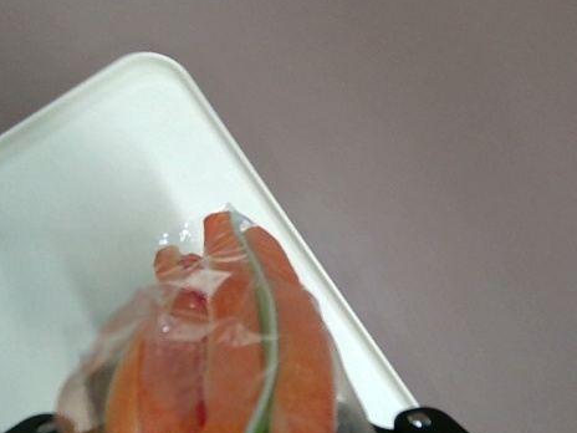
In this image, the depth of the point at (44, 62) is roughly 0.343 m.
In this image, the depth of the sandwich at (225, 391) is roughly 0.098 m.
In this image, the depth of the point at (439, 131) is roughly 0.380 m.
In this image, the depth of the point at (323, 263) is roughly 0.361 m.
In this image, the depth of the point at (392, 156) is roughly 0.374 m.
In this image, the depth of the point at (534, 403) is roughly 0.377 m.
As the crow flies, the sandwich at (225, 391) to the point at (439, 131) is 0.328 m.
